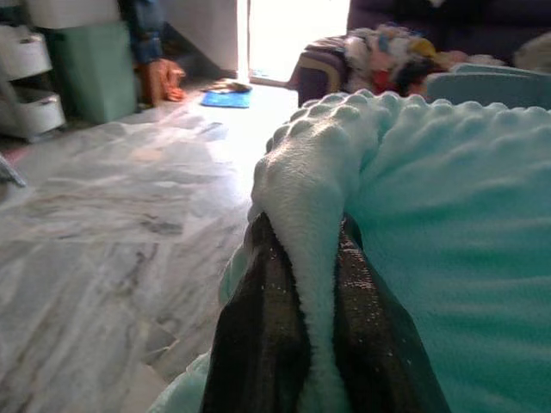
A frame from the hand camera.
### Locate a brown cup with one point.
This image doesn't seem to have a brown cup in it.

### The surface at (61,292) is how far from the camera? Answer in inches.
43.9 inches

